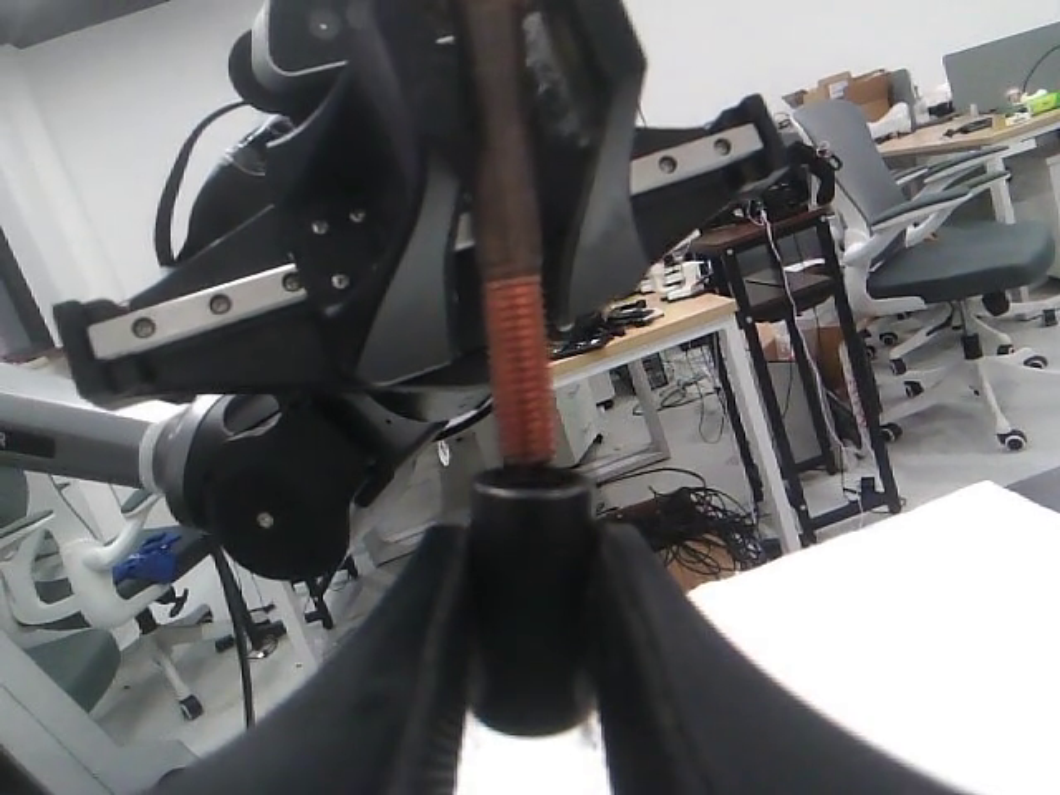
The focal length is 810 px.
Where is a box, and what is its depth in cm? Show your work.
Pixel: (867, 90)
Edges: (789, 95), (888, 95)
Size in pixels = 888 - 789 = 99 px
Actual size: about 51.2 cm
Distance = focal length * actual size / size in pixels = 810 * 51.2 / 99 = 418.9 cm
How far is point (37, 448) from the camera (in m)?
0.346
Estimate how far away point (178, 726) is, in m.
2.279
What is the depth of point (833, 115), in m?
2.506
